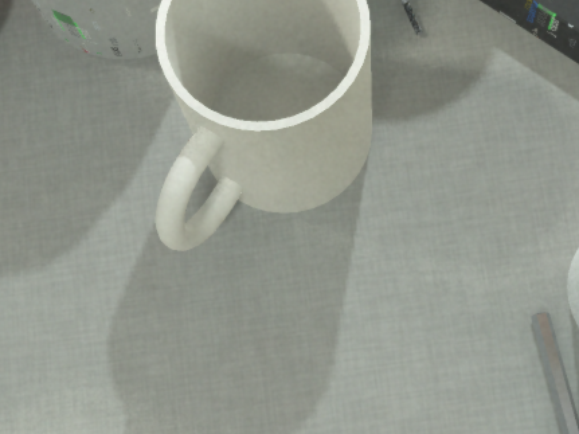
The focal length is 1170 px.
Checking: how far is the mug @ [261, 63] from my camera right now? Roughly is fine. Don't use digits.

four hundred eighty-four millimetres

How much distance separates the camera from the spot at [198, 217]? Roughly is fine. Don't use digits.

four hundred forty millimetres

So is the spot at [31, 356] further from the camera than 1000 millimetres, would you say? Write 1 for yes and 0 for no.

0

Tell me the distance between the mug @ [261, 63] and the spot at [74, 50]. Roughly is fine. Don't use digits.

eighty-one millimetres

